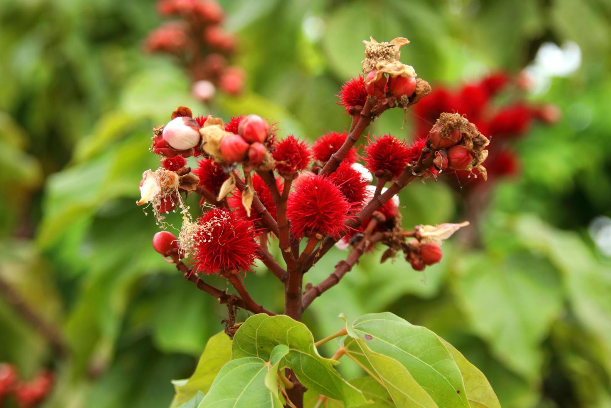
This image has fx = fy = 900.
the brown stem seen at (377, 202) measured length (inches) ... 3.7
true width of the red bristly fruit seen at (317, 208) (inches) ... 1.3
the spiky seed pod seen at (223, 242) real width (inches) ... 1.5
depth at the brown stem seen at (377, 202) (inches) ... 19.5
